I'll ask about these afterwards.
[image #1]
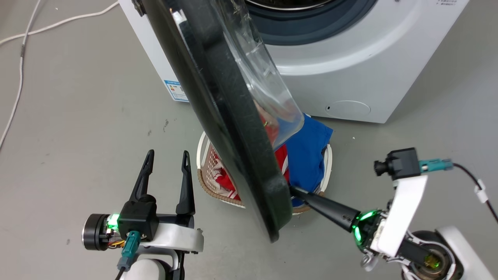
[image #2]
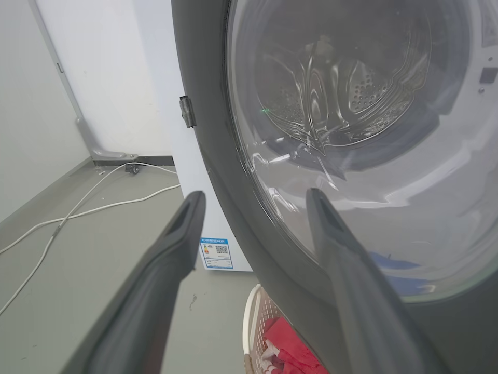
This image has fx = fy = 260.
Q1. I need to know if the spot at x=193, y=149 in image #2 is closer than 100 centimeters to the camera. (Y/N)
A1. Y

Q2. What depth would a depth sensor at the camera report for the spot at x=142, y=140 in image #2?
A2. The camera is 116.3 centimeters from the spot at x=142, y=140 in image #2.

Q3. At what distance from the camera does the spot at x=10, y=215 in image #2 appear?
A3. 87.8 centimeters, roughly.

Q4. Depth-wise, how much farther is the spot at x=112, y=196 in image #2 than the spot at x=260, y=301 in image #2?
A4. 59.1 centimeters more distance.

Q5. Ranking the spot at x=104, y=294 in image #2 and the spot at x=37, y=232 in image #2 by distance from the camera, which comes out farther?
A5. the spot at x=37, y=232 in image #2

